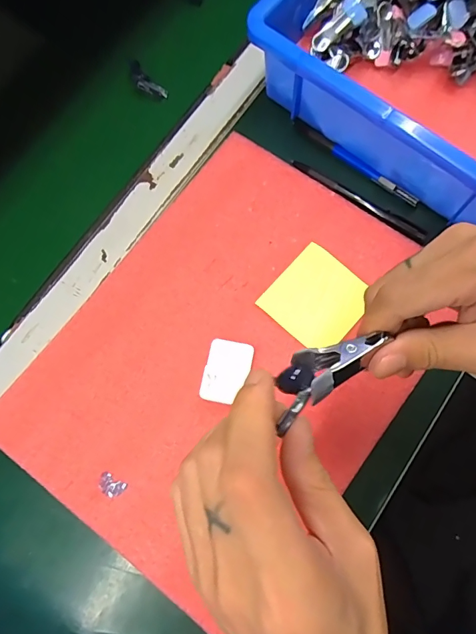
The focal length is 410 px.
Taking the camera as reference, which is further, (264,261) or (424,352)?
(264,261)

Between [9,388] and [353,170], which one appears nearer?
[9,388]

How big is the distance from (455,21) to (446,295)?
1.119 feet

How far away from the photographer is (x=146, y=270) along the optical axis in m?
0.37

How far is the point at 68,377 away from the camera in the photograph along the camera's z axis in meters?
0.34

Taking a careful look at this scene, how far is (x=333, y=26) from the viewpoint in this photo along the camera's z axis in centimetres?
38.9

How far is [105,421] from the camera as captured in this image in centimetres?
33.4

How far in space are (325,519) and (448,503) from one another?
29.6 centimetres

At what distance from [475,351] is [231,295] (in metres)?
0.21

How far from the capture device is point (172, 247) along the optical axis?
37.4cm

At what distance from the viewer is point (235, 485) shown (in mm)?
132

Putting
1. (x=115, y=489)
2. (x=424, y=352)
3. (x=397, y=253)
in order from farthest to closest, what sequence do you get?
(x=397, y=253)
(x=115, y=489)
(x=424, y=352)

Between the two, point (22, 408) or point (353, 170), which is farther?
point (353, 170)

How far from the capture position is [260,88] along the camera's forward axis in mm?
420

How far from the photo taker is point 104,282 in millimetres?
371

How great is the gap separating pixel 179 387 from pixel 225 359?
0.05 m

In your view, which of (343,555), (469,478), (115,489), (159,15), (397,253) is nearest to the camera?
(343,555)

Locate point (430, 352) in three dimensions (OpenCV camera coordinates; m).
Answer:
(0.095, 0.018, 0.201)

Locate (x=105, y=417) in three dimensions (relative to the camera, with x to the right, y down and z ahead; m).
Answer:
(-0.108, 0.083, 0.335)

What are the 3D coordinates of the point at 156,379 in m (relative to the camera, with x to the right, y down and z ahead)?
(-0.068, 0.053, 0.342)

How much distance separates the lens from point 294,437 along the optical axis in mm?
185

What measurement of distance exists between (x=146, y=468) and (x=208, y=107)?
344 mm

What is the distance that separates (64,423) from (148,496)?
9.1 centimetres
